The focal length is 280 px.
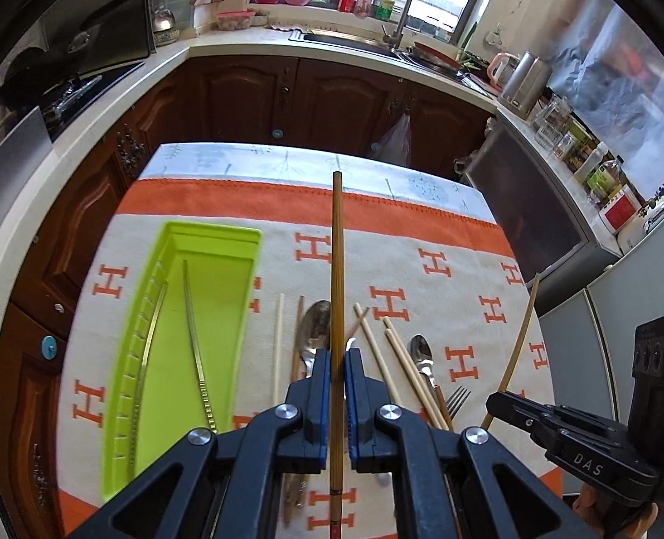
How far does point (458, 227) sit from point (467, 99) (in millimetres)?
687

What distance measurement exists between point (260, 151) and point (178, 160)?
14.5 centimetres

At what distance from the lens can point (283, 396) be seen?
0.247 metres

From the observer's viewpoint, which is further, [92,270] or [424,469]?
[92,270]

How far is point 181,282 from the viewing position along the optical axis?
282mm

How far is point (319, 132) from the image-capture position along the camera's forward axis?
2.972 feet

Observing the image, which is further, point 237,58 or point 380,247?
point 237,58

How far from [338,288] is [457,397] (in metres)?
0.251

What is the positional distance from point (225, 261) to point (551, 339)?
0.821 m

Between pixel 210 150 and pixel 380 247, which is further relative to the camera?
pixel 210 150

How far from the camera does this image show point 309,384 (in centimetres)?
9.5

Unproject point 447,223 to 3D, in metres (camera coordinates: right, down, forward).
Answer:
(0.193, -0.079, 0.439)

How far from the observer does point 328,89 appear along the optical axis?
2.522 feet

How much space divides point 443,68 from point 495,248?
0.870 meters

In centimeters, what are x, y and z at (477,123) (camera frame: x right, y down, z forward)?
(55.0, -56.8, 85.5)

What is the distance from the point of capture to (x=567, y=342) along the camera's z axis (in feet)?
1.755

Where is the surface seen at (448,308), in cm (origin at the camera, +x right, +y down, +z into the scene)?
(15.5, 5.0, 34.6)

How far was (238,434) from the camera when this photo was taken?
0.070 m

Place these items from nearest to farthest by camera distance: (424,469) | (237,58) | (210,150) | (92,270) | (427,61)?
(424,469), (92,270), (210,150), (237,58), (427,61)

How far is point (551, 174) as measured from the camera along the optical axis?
58.0 centimetres

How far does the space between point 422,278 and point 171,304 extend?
1.026ft

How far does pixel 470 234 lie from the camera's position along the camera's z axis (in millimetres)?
442

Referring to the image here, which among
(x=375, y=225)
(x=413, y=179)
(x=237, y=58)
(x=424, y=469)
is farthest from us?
(x=237, y=58)
